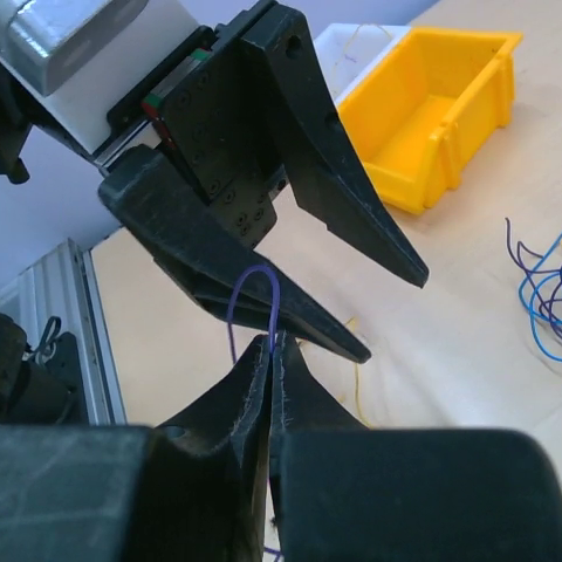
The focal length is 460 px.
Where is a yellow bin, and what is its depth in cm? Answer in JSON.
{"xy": [427, 105], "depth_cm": 50.9}
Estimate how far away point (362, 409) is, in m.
0.351
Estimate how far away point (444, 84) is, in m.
0.495
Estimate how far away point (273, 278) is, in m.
0.175
